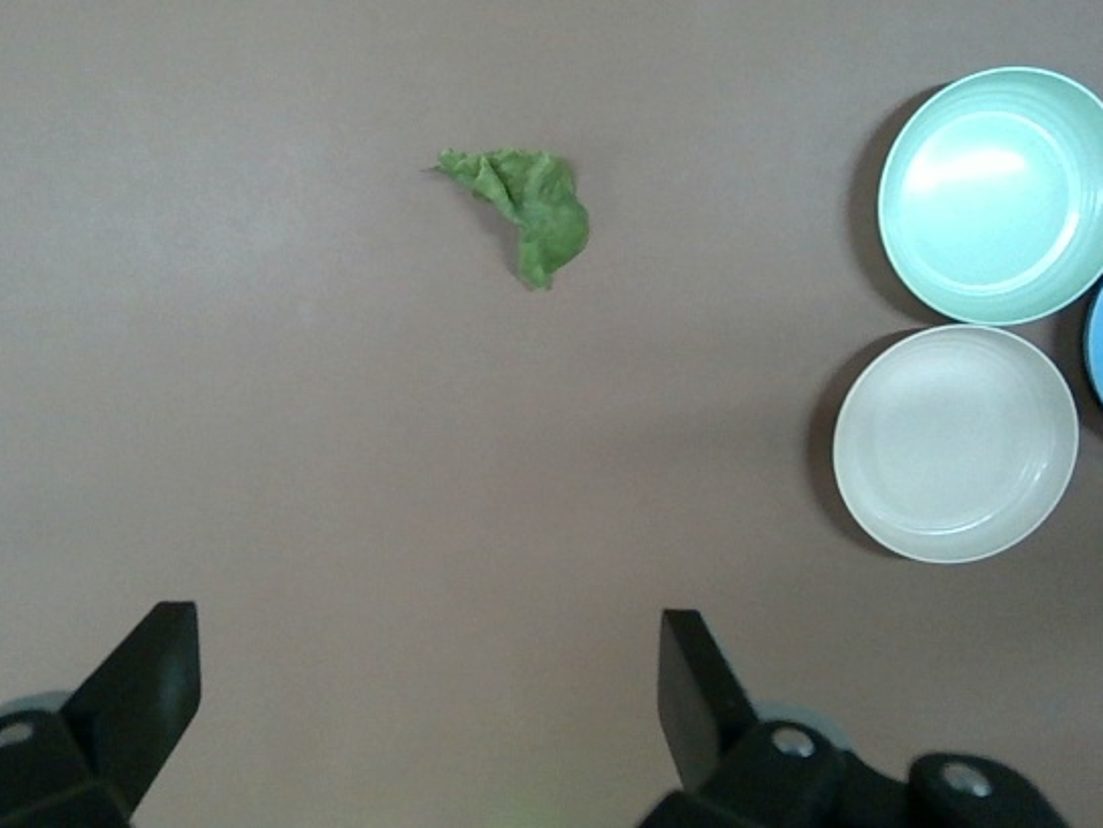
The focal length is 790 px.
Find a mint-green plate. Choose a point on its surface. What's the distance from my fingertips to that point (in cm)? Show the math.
Where the fingertips would meet: at (430, 647), depth ≈ 16.4 cm
Mint-green plate: at (1002, 175), depth ≈ 62.2 cm
Ahead = object depth - fingertip depth = 62.2 - 16.4 = 45.8 cm
Right of the fingertips ≈ 42.8 cm
Down from the fingertips ≈ -20.3 cm
Straight-line distance = √(ahead² + right² + down²) = √(45.8² + 42.8² + (-20.3)²) = 65.9 cm
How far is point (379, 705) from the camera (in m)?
0.69
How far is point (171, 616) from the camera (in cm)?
14.1
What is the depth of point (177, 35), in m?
0.62
